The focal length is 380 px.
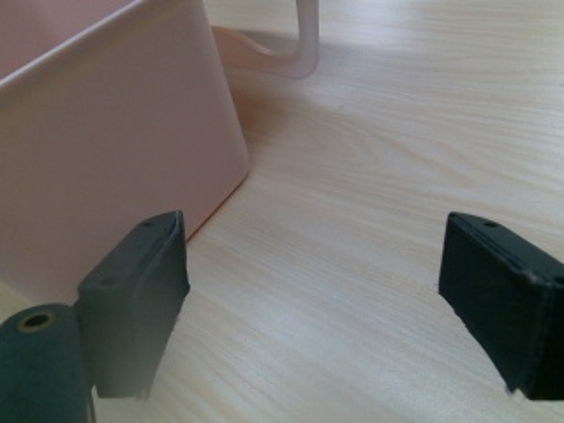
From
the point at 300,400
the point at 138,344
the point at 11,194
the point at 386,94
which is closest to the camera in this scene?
the point at 138,344

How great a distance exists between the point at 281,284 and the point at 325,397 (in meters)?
0.06

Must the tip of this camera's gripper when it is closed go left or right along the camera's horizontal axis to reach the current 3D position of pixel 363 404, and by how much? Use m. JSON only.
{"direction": "right", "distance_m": 0.026}

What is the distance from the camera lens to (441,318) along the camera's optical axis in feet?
0.57

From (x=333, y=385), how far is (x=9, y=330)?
0.14 meters

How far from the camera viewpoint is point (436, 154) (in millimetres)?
237

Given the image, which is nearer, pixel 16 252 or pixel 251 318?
pixel 16 252

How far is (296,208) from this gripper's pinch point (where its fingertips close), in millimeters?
120

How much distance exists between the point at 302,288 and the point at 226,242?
0.06 metres

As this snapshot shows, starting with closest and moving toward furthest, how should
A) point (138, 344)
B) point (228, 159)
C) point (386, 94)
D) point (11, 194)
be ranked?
point (138, 344) < point (11, 194) < point (228, 159) < point (386, 94)

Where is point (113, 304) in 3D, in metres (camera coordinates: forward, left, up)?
(0.067, 0.029, -0.016)

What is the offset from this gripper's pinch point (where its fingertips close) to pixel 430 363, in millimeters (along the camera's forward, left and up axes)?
(52, -56, -59)

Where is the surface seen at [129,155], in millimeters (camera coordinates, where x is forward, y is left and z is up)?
(173, 69, 25)

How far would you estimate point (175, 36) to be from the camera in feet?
0.55

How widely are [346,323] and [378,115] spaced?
15.3 cm

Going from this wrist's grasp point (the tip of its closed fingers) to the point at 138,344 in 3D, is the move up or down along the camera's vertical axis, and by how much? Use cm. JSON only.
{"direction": "down", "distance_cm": 1.8}

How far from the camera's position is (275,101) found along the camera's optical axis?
0.30 metres

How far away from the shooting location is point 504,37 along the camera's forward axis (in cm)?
29.7

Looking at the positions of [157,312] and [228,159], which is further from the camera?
[228,159]

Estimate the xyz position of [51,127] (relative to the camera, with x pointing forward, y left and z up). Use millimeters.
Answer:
(141, 86, 31)

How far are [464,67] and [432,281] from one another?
18.1cm

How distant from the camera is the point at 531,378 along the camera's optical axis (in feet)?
0.23

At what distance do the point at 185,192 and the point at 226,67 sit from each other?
0.597ft

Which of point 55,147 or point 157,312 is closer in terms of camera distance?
point 157,312

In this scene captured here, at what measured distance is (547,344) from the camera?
68 millimetres

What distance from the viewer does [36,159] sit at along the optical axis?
141 millimetres

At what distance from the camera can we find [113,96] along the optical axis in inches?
6.13
